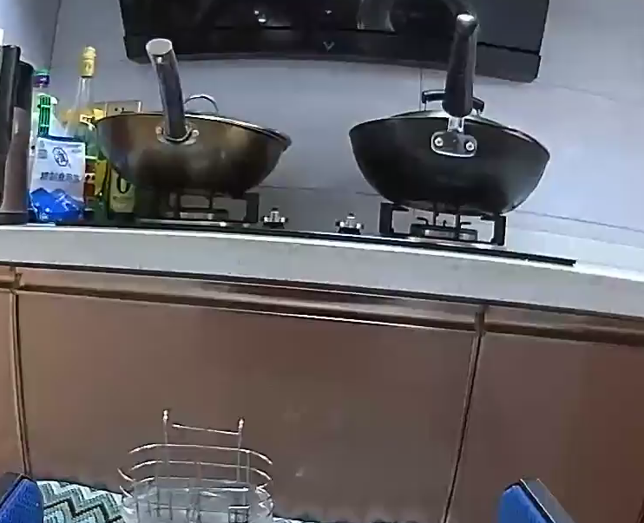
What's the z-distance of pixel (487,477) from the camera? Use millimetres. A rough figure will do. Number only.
580
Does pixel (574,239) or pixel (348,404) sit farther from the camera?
pixel (574,239)
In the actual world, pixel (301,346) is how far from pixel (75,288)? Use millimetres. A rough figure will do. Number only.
278
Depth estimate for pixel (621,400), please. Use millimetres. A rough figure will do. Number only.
562
